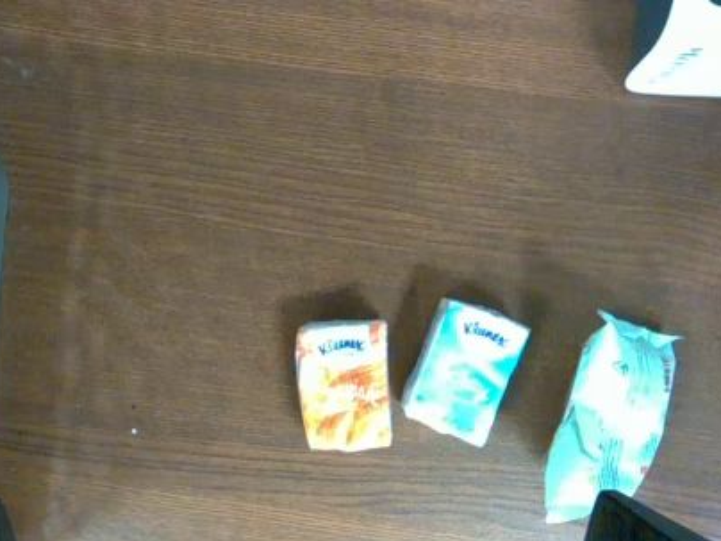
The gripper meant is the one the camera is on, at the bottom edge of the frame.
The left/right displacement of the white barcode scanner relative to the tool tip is 21.9 cm right.
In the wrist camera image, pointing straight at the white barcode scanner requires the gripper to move up.
